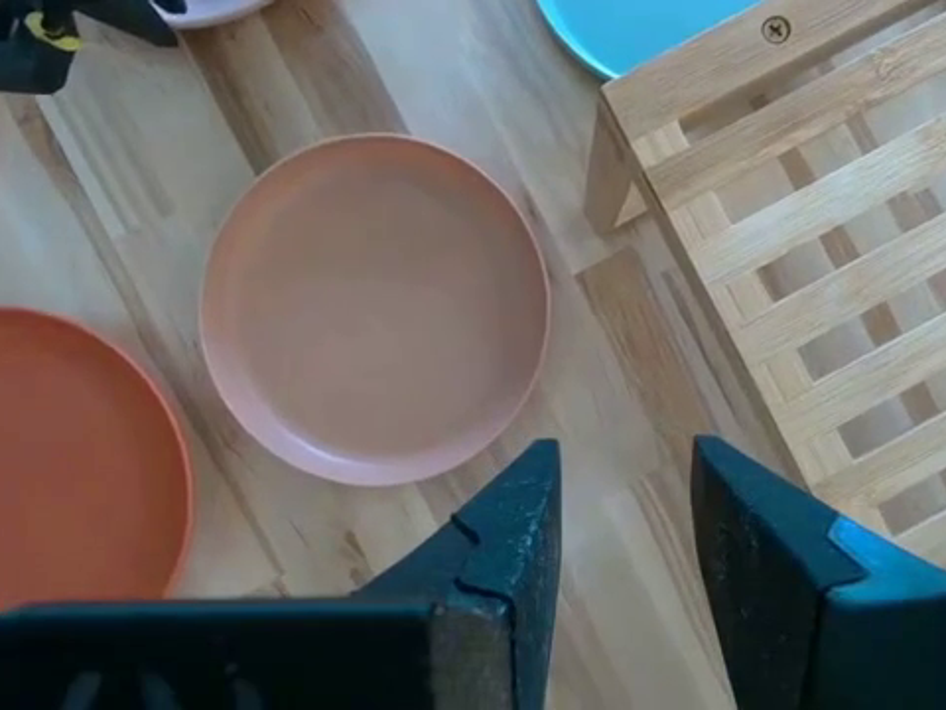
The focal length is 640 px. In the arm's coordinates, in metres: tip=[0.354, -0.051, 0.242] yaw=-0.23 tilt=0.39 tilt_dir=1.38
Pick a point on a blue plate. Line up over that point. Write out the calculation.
Blue plate: pixel (615, 32)
Going straight down, the gripper lands at: (593, 403)
Gap right in the image ≈ 0.012 m
Gap up in the image ≈ 0.208 m
Image right, in the arm's axes = (cos(yaw), sin(yaw)) = (cos(-0.23), sin(-0.23)) = (0.974, -0.228)
Image up, in the arm's axes = (-sin(yaw), cos(yaw)) = (0.228, 0.974)
Move = gap right × image right + gap up × image up = 0.012 × (0.974, -0.228) + 0.208 × (0.228, 0.974) = (0.059, 0.200) m
New position = tip + move = (0.354, -0.051) + (0.059, 0.200) = (0.413, 0.149) m
Length of the move = √(0.059² + 0.200²) = 0.209 m
Lined up before the move (within 0.02 m)? 0.209 ≥ 0.02, so no
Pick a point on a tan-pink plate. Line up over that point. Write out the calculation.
Tan-pink plate: pixel (379, 298)
Going straight down, the gripper lands at: (593, 403)
Gap right in the image ≈ -0.120 m
Gap up in the image ≈ 0.058 m
Image right, in the arm's axes = (cos(yaw), sin(yaw)) = (cos(-0.23), sin(-0.23)) = (0.974, -0.228)
Image up, in the arm's axes = (-sin(yaw), cos(yaw)) = (0.228, 0.974)
Move = gap right × image right + gap up × image up = -0.120 × (0.974, -0.228) + 0.058 × (0.228, 0.974) = (-0.104, 0.084) m
New position = tip + move = (0.354, -0.051) + (-0.104, 0.084) = (0.250, 0.033) m
Length of the move = √((-0.104)² + 0.084²) = 0.134 m
Lined up before the move (within 0.02 m)? 0.134 ≥ 0.02, so no
